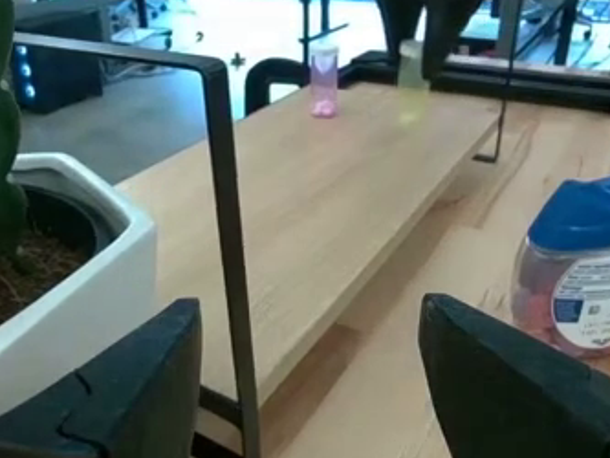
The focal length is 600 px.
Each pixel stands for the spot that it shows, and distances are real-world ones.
need distance the spot at pixel (440, 156) to the spot at pixel (365, 66)
Answer in a sentence.

I'd say 383 millimetres.

Looking at this photo, what's the depth of the spot at pixel (152, 147)? Tell me briefly.

About 2675 millimetres from the camera.

how far away is the spot at pixel (211, 22) from the camera in this shot
Answer in a sentence.

It's about 4161 millimetres away.

distance from camera to the spot at pixel (435, 244)? Tell me briefly.

434 millimetres, roughly.

Range to the spot at pixel (440, 156)? Answer in a sentence.

It's 452 millimetres away.

Does the spot at pixel (129, 356) lie beyond 56 millimetres of the camera?

Yes.

How far does the camera sit from the spot at pixel (365, 66)? Answer in a sentence.

It's 798 millimetres away.

